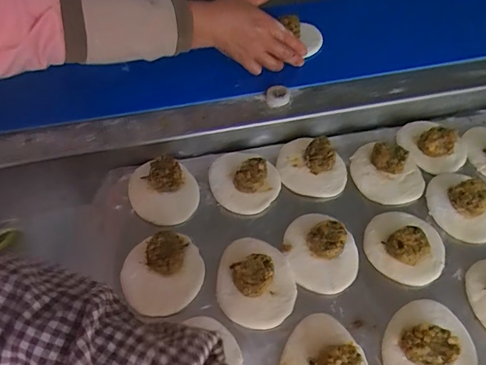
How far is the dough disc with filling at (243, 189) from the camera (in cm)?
49.5
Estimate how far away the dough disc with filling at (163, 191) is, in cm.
48.4
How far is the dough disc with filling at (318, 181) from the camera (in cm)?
51.4
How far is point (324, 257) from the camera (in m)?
0.421
